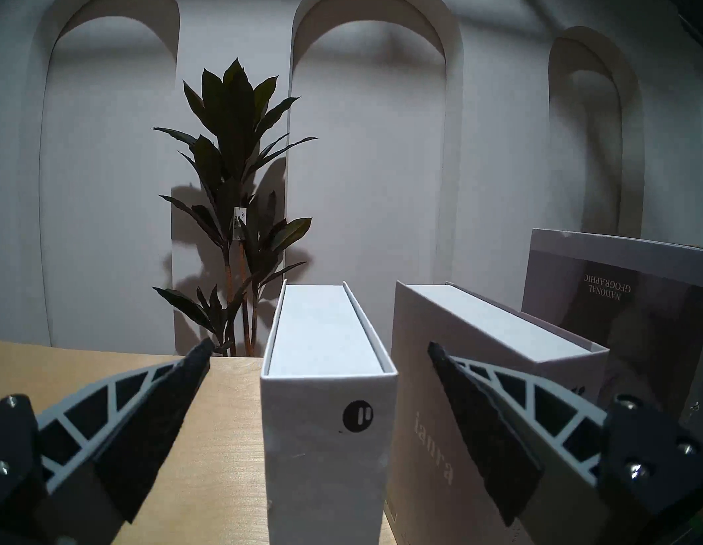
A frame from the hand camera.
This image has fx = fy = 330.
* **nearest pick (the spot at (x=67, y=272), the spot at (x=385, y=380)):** spot at (x=385, y=380)
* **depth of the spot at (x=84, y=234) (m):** 1.40
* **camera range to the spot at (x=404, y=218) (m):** 1.68
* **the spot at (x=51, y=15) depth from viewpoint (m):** 1.05
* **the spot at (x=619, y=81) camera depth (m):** 1.72
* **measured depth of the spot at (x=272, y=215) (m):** 1.31
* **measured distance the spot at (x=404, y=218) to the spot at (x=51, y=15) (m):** 2.08
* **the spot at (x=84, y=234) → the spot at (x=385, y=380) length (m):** 1.87
